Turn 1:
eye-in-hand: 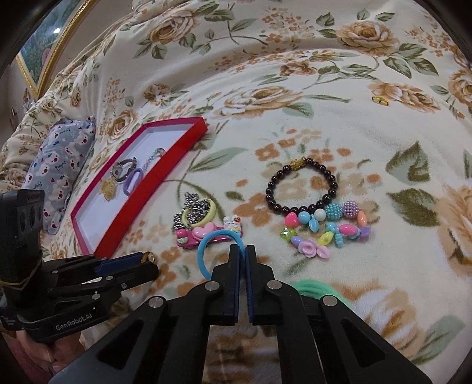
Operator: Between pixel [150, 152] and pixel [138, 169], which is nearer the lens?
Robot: pixel [138, 169]
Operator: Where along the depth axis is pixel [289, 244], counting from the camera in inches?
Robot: approx. 5.0 inches
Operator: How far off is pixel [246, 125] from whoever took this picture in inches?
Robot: approx. 9.6 inches
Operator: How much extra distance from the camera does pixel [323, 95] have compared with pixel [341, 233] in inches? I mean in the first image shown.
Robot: approx. 4.5 inches
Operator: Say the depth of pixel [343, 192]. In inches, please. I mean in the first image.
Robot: approx. 5.3 inches
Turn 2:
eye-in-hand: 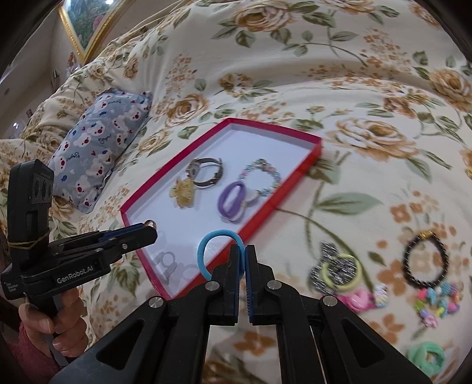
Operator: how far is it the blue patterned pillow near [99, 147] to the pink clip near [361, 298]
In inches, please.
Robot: approx. 30.1 inches
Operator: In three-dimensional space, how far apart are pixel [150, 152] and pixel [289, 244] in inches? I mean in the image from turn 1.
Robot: approx. 12.3 inches
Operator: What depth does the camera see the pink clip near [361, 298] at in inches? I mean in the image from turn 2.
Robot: approx. 4.2 inches
